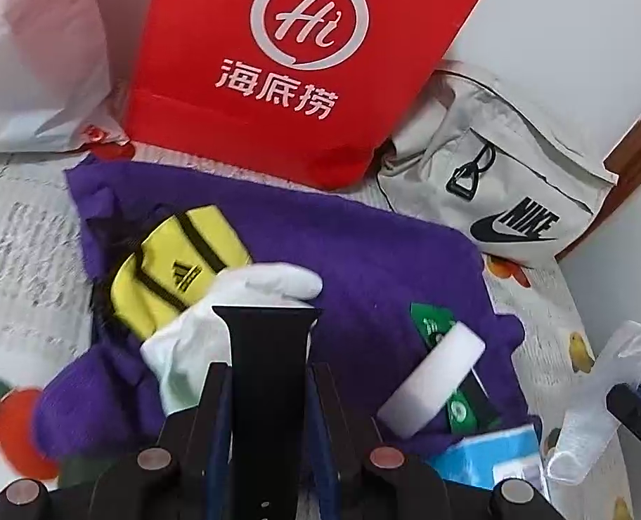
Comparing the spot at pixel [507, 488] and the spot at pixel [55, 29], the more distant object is the spot at pixel [55, 29].
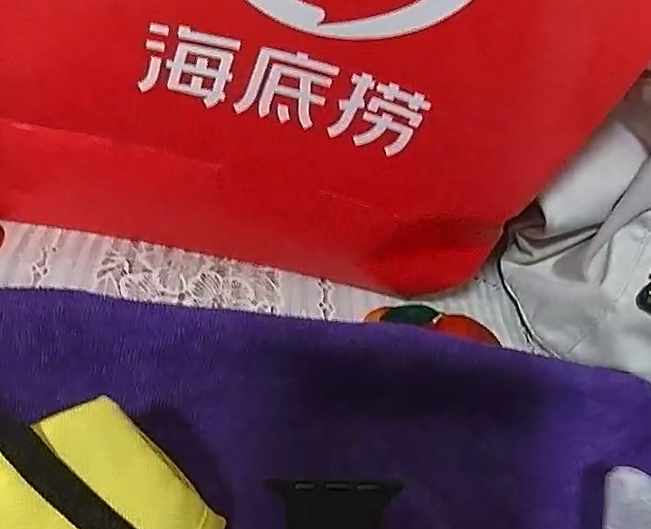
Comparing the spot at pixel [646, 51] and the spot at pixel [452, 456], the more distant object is the spot at pixel [452, 456].
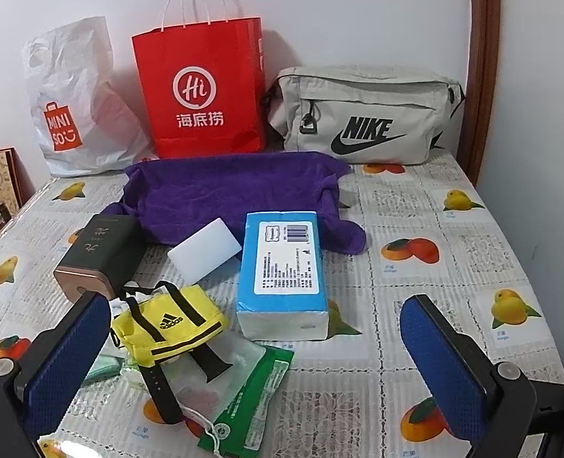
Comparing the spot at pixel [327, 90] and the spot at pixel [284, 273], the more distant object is the spot at pixel [327, 90].
